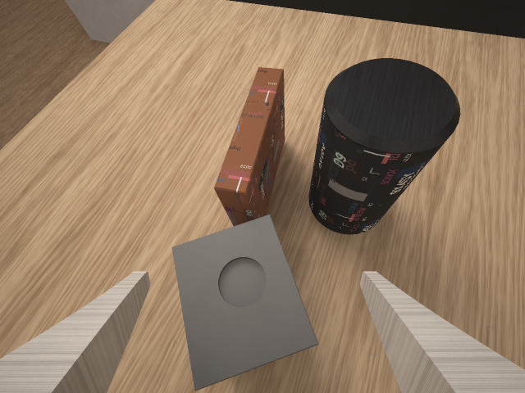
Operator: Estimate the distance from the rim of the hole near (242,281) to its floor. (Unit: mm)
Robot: Approximately 3 mm.
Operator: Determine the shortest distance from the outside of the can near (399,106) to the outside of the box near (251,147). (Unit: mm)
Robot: Approximately 35 mm.
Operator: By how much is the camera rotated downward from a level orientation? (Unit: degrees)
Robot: Approximately 62°.
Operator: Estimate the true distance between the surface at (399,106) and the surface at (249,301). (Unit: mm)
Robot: Approximately 126 mm.
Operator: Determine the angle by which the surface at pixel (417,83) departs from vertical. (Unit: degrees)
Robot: Approximately 90°.
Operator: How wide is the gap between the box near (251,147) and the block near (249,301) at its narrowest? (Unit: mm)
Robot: Approximately 11 mm.
